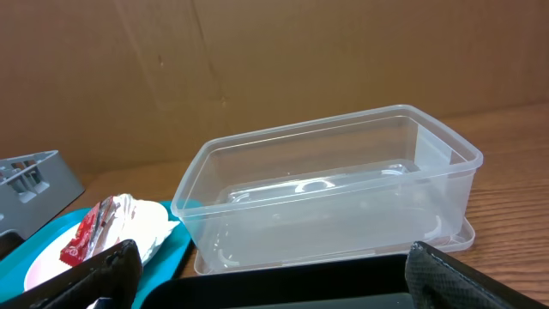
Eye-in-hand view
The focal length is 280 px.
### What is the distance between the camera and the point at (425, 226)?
29.4 cm

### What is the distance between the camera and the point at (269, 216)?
27.5 cm

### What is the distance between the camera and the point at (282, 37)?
54.0 cm

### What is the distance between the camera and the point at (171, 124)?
63.8 cm

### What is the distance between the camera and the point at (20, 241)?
47.6 cm

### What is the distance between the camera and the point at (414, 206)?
27.8 cm

